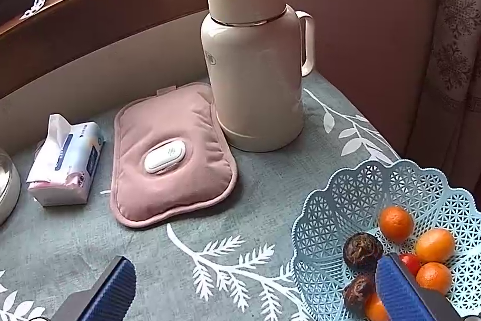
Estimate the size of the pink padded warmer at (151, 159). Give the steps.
Physical size ≈ 16.7 cm
Endpoints: (112, 172), (224, 137)
Apparent size = √((224 - 112)² + (172 - 137)²) = 117 px
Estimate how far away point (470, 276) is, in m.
0.27
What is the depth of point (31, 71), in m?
0.47
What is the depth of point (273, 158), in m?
0.44
